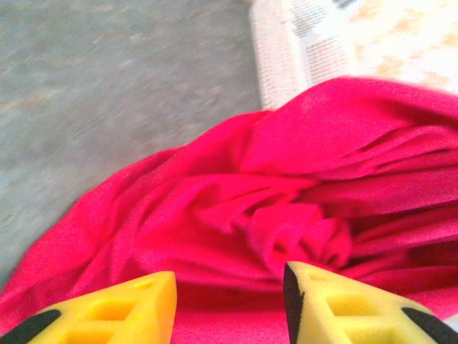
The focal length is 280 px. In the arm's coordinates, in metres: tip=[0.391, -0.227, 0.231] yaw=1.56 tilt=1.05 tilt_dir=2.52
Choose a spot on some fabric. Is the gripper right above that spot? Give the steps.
Fabric: at (338, 180)
Going straight down, the gripper lands at: (60, 274)
Offset right in the picture: about 0.114 m
Offset up in the picture: about 0.060 m
Picture right, in the arm's axes = (cos(yaw), sin(yaw)) = (cos(1.56), sin(1.56)) = (0.011, 1.000)
Picture up, in the arm's axes = (-sin(yaw), cos(yaw)) = (-1.000, 0.011)
Move = offset right * picture right + offset up * picture up = 0.114 * (0.011, 1.000) + 0.060 * (-1.000, 0.011) = (-0.059, 0.115) m
Target = tip + move = (0.391, -0.227) + (-0.059, 0.115) = (0.332, -0.112) m
Distance to move = sqrt((-0.059)^2 + 0.115^2) = 0.129 m
Lined up (within 0.02 m)? 0.129 >= 0.02, so no
